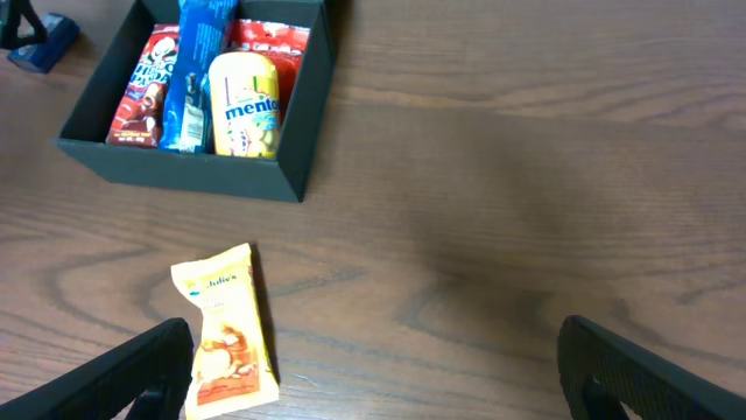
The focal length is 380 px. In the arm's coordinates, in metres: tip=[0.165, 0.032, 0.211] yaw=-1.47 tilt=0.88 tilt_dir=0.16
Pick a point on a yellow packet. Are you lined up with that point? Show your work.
Yellow packet: at (234, 384)
Going straight down, the gripper lands at: (389, 376)
Offset right in the picture ≈ -0.114 m
Offset up in the picture ≈ -0.007 m
Picture right, in the arm's axes = (cos(yaw), sin(yaw)) = (cos(-1.47), sin(-1.47)) = (0.101, -0.995)
Picture up, in the arm's axes = (-sin(yaw), cos(yaw)) = (0.995, 0.101)
Move = offset right * picture right + offset up * picture up = -0.114 * (0.101, -0.995) + (-0.007) * (0.995, 0.101) = (-0.018, 0.113) m
Goal = tip + move = (0.165, 0.032) + (-0.018, 0.113) = (0.147, 0.145) m
Length of the move = sqrt((-0.018)^2 + 0.113^2) = 0.114 m
Lined up (within 0.02 m)? 0.114 >= 0.02, so no
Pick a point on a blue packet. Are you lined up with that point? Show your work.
Blue packet: at (205, 21)
Going straight down, the gripper lands at: (389, 376)
Offset right in the picture ≈ -0.160 m
Offset up in the picture ≈ 0.290 m
Picture right, in the arm's axes = (cos(yaw), sin(yaw)) = (cos(-1.47), sin(-1.47)) = (0.101, -0.995)
Picture up, in the arm's axes = (-sin(yaw), cos(yaw)) = (0.995, 0.101)
Move = offset right * picture right + offset up * picture up = -0.160 * (0.101, -0.995) + 0.290 * (0.995, 0.101) = (0.272, 0.188) m
Goal = tip + move = (0.165, 0.032) + (0.272, 0.188) = (0.437, 0.220) m
Length of the move = sqrt(0.272^2 + 0.188^2) = 0.331 m
Lined up (within 0.02 m)? 0.331 >= 0.02, so no
